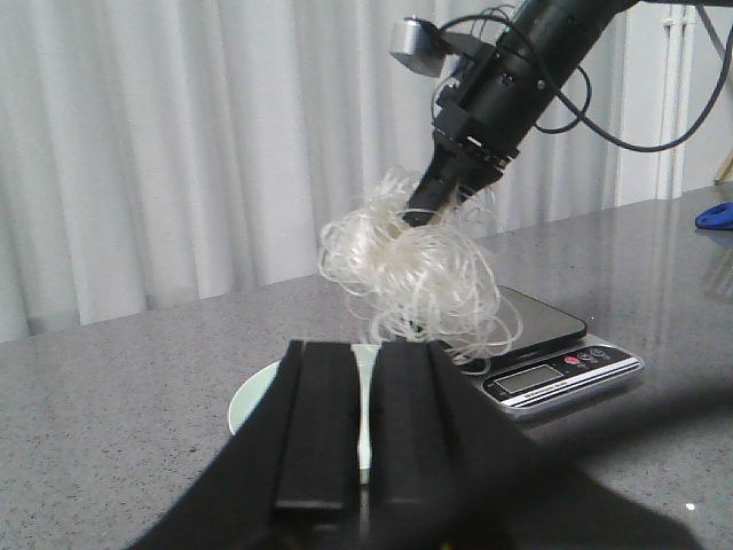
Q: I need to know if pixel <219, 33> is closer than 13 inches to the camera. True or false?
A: False
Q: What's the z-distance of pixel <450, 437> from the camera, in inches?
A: I'd estimate 3.2 inches.
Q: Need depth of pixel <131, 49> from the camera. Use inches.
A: 26.8 inches.
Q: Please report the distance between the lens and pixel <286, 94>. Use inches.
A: Around 30.3 inches.
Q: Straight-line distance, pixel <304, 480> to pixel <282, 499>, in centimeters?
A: About 0.4 centimeters apart.
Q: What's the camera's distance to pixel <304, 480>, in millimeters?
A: 72 millimeters.
